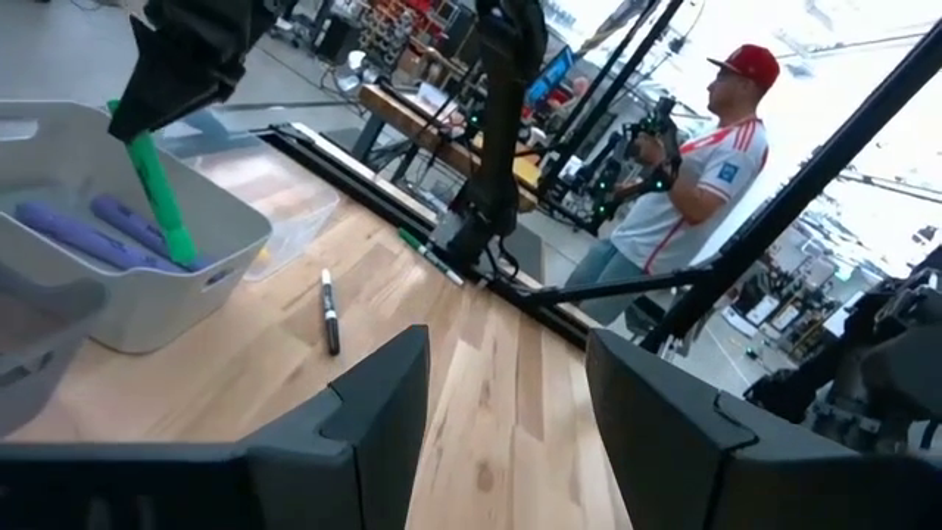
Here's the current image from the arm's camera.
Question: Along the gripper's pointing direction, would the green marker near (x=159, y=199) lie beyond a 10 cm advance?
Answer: Yes.

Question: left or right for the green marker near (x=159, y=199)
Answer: My answer: left.

